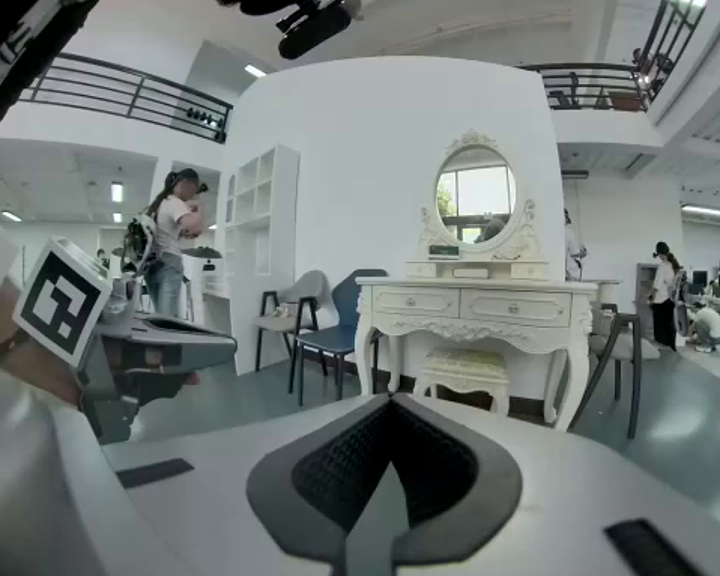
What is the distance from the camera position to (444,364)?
831 millimetres

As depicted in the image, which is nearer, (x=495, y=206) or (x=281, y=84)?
(x=495, y=206)

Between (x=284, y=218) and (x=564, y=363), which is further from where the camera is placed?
(x=284, y=218)

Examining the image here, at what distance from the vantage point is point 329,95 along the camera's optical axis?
162.4cm

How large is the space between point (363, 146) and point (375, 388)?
64.72 inches

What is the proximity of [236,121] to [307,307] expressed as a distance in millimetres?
3140

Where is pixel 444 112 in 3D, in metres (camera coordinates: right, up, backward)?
(0.478, 1.079, -1.100)

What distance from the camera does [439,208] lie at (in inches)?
46.69

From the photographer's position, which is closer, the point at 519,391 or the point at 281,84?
the point at 519,391

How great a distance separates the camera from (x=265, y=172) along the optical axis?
185.1cm

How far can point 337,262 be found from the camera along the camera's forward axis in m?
1.66

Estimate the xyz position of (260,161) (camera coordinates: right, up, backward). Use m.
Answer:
(-0.923, 1.119, -1.846)

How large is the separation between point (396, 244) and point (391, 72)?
52.02 inches

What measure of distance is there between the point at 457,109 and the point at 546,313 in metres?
1.25

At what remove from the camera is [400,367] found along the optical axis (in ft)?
4.58

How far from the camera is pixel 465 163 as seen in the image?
1077mm

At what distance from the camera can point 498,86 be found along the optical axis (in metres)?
0.90
